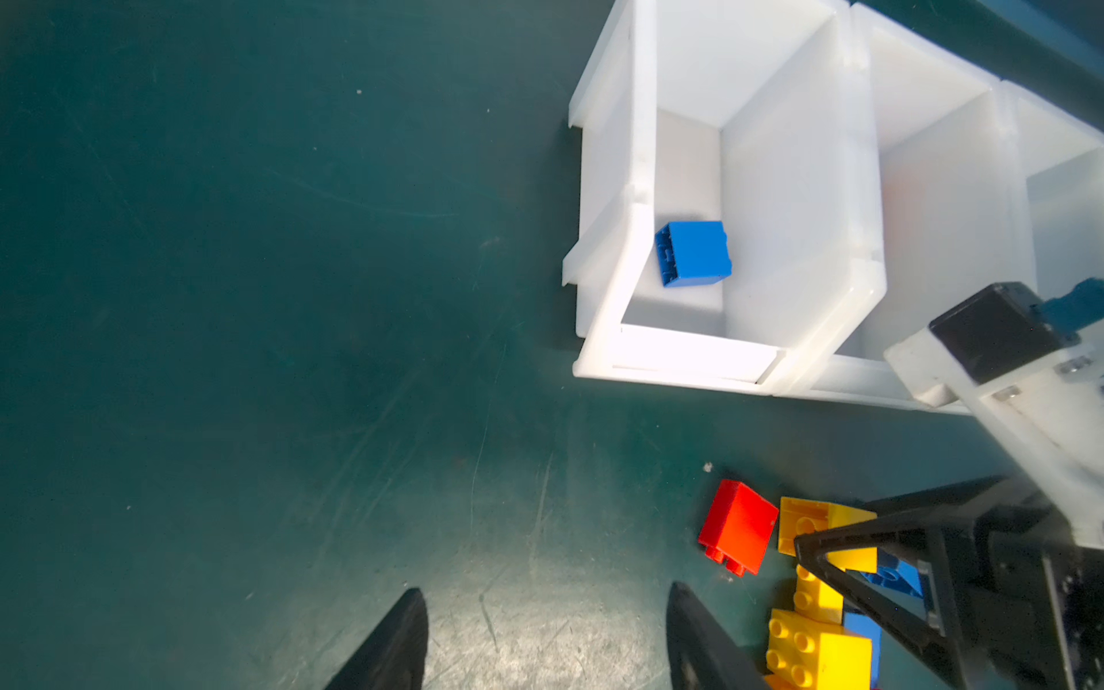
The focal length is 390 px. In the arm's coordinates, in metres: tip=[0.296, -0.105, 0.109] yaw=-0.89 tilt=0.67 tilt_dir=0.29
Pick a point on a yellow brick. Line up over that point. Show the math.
Yellow brick: at (803, 521)
Where the gripper would land: (482, 509)
Gap right in the image ≈ 0.187 m
Gap up in the image ≈ -0.015 m
Image right, in the arm's axes = (cos(yaw), sin(yaw)) = (cos(-0.89), sin(-0.89)) = (0.629, -0.777)
Image up, in the arm's axes = (-sin(yaw), cos(yaw)) = (0.777, 0.629)
Move = gap right · image right + gap up · image up = 0.187 · (0.629, -0.777) + (-0.015) · (0.777, 0.629) = (0.106, -0.155) m
New position = tip + move = (0.296, -0.105) + (0.106, -0.155) = (0.402, -0.260) m
Distance to move = √(0.106² + (-0.155)²) = 0.188 m
Lined up before the move (within 0.02 m)? 0.188 ≥ 0.02, so no
